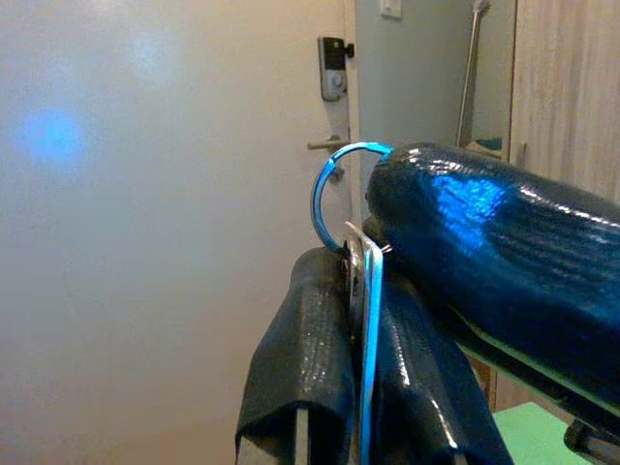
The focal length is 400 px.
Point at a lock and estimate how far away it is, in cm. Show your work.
Pixel: (331, 68)
Edges: (335, 38), (335, 101)
Size in pixels = 101 - 38 = 63 px
Real size: about 14.0 cm
Depth = focal length * real size / size in pixels = 400 * 14.0 / 63 = 88.9 cm
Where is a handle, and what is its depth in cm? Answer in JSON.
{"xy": [327, 145], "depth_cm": 92.3}
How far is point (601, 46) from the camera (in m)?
0.726
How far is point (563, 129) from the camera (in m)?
0.810
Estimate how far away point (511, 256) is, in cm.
6.3
